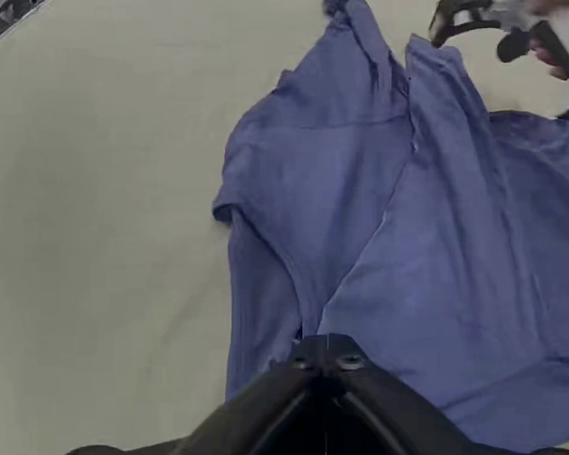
Input: whether the spot at pixel 119,203 is farther from the viewer than the spot at pixel 476,283
Reply YES or NO.
Output: YES
Input: depth of the spot at pixel 286,203
Round it.
Output: 26 cm
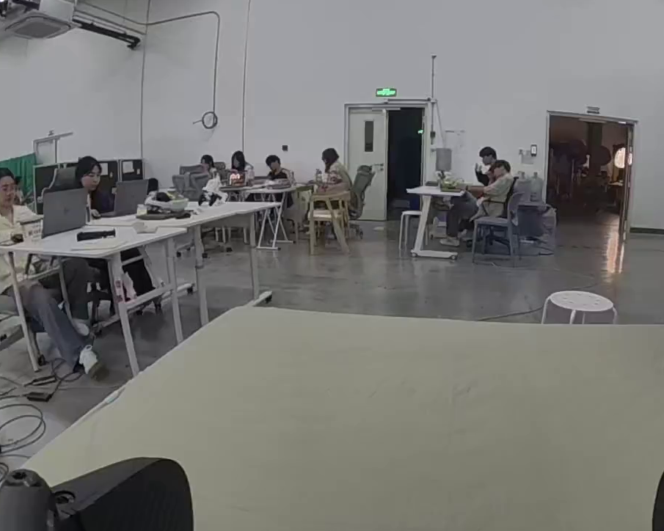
Input: whether the spot at pixel 171,287 is farther from the viewer than the spot at pixel 658,97
Reply YES or NO.
Output: NO
Input: depth of the spot at pixel 662,308
Round it.
Output: 275 cm
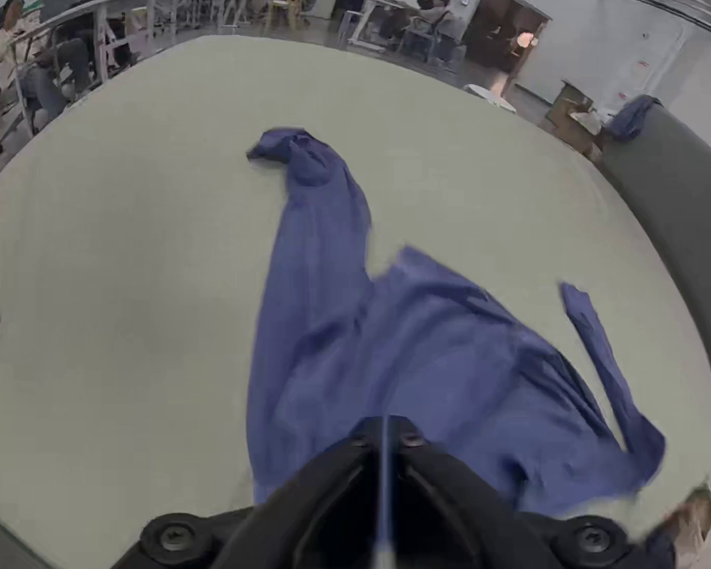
Input: whether the spot at pixel 258,186 is farther from the viewer than the spot at pixel 152,368
Reply YES or NO.
Output: YES
Input: depth of the spot at pixel 584,189
Round it.
Output: 77 cm
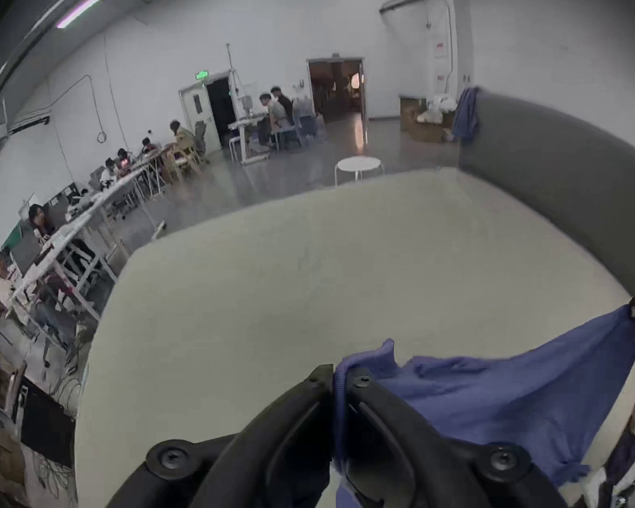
Input: whether the spot at pixel 307,101 is farther from the viewer than the spot at pixel 341,268
Reply YES or NO.
Output: YES
Input: depth of the spot at pixel 141,243
Round it.
Output: 222 cm
